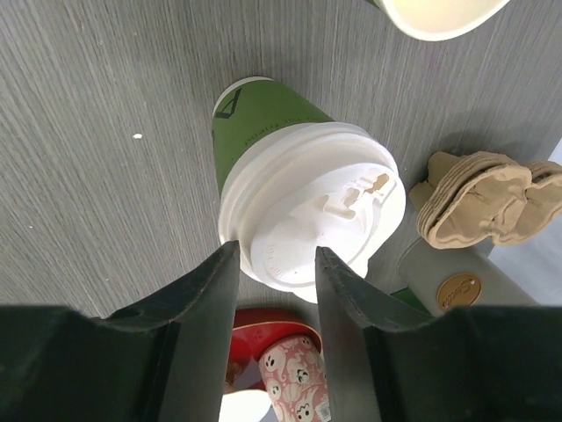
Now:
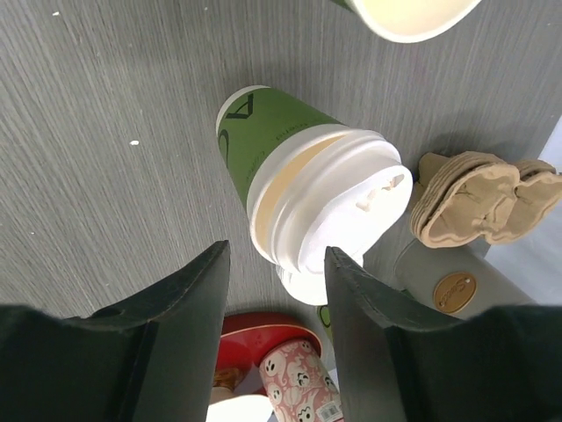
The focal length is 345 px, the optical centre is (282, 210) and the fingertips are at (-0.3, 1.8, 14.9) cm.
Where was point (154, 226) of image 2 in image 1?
[157, 221]
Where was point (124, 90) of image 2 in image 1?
[127, 82]
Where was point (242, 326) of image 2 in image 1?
[244, 322]
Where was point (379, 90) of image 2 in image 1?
[392, 86]
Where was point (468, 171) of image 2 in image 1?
[480, 173]
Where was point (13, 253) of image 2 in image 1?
[11, 247]
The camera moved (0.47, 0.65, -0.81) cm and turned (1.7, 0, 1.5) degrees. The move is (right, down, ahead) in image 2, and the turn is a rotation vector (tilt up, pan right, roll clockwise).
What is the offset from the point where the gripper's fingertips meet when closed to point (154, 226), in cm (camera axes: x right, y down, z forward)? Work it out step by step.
In image 1: (157, 221)
Lens distortion: small
With the camera's turn undone = (157, 221) rotated by (-1.7, 0, -1.5) degrees = (157, 235)
Shift in y = 235 - 226 = 9 px, too small to triangulate
Estimated depth ≈ 28.0 cm
Right of the camera = (x - centre x) * depth / focal length = (154 - 282) * 28.0 / 345 = -10.4 cm
Down from the camera = (y - centre y) * depth / focal length = (226 - 210) * 28.0 / 345 = 1.3 cm
From the fingertips = (right, down, depth) - fingertips = (-10.4, 1.3, 28.0) - (-0.3, 1.8, 14.9) = (-10.1, -0.5, 13.1) cm
Between the fingers? no
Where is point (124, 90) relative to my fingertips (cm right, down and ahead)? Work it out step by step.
In image 1: (127, 82)
Lens distortion: small
With the camera's turn undone = (127, 82) rotated by (-1.7, 0, -1.5) degrees = (125, 98)
Shift in y = 98 - 90 = 8 px, too small to triangulate
Estimated depth ≈ 21.0 cm
Right of the camera = (x - centre x) * depth / focal length = (124 - 282) * 21.0 / 345 = -9.6 cm
Down from the camera = (y - centre y) * depth / focal length = (90 - 210) * 21.0 / 345 = -7.3 cm
From the fingertips = (right, down, depth) - fingertips = (-9.6, -7.3, 21.0) - (-0.3, 1.8, 14.9) = (-9.3, -9.1, 6.1) cm
Between the fingers? no
